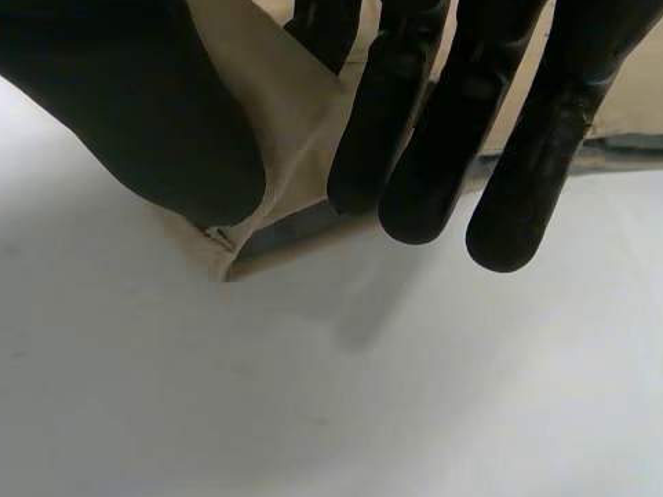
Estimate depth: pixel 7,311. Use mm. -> The camera is 152 millimeters from pixel 7,311.
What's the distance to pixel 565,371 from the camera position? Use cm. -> I'd say 20.2 centimeters.
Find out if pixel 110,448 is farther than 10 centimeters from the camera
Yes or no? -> Yes
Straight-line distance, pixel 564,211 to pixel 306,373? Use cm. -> It comes to 12.6 centimeters.
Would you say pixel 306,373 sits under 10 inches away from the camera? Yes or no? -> Yes
